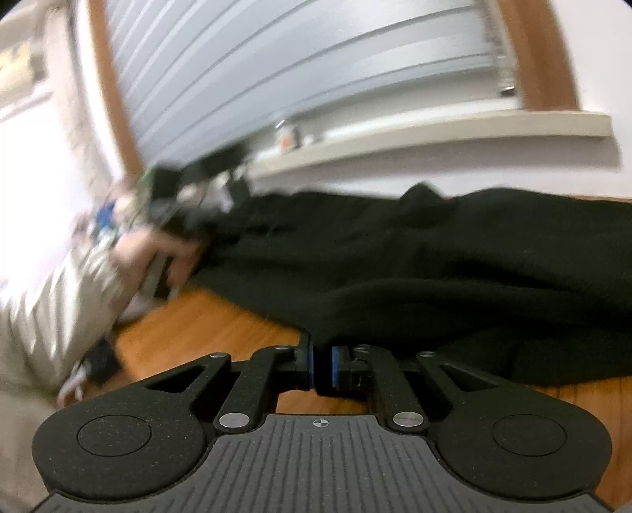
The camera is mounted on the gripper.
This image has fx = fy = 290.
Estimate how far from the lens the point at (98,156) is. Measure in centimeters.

It's 134.5 centimeters away.

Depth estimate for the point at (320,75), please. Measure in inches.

About 18.2 inches.

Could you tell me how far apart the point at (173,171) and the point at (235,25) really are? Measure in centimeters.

approx 48.9 centimeters

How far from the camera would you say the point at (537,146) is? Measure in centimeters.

Estimated at 28.1 centimeters.

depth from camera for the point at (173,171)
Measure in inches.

The point at (173,171) sits about 11.7 inches away.

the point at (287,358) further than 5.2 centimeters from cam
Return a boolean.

True

